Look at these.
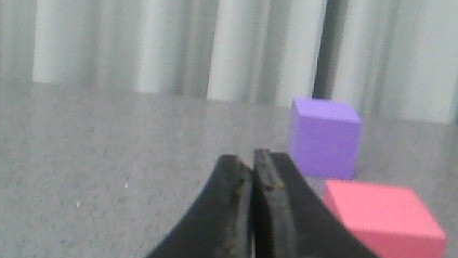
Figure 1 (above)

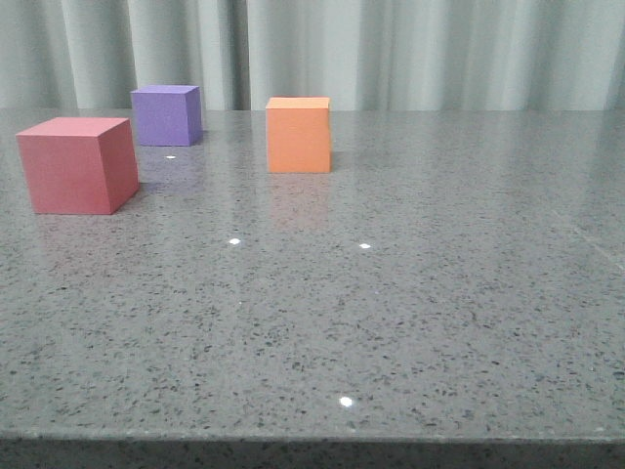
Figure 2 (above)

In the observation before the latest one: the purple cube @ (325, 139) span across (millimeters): 66
